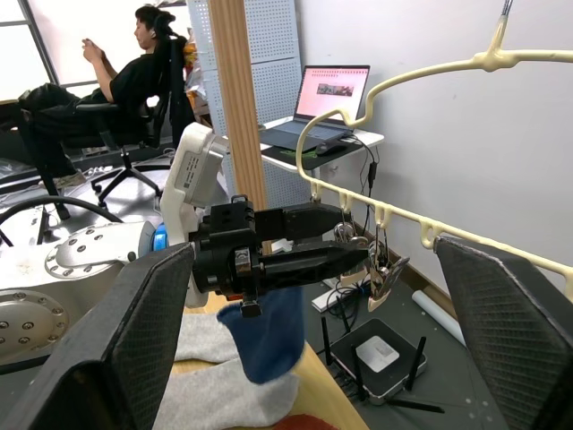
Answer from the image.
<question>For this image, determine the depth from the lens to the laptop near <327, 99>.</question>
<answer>Its depth is about 1411 mm.</answer>
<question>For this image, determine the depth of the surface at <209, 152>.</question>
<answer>Its depth is about 203 mm.</answer>
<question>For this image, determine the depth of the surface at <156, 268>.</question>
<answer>Its depth is about 81 mm.</answer>
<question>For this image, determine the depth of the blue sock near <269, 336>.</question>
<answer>Its depth is about 309 mm.</answer>
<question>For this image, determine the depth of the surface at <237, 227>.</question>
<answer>Its depth is about 215 mm.</answer>
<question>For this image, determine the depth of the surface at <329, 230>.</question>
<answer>Its depth is about 268 mm.</answer>
